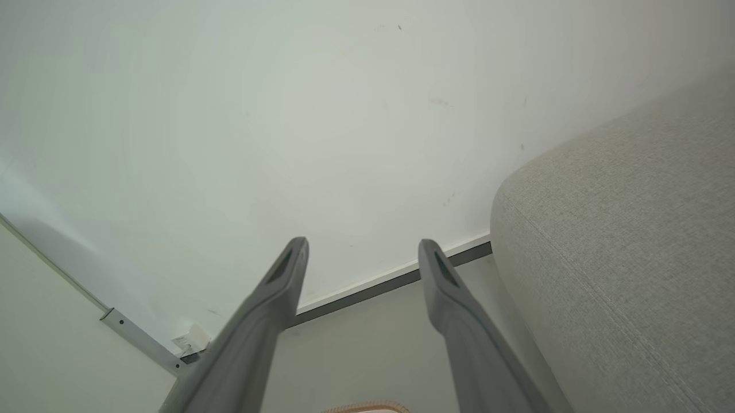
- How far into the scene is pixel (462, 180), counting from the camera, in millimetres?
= 674
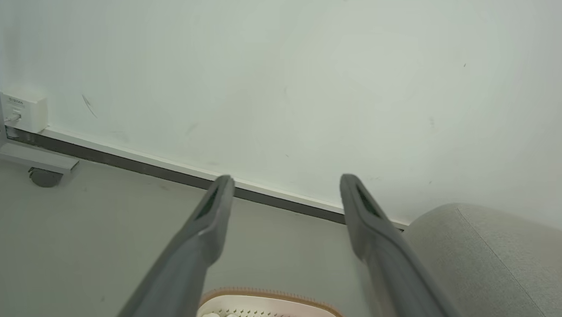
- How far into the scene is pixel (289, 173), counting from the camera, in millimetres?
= 816
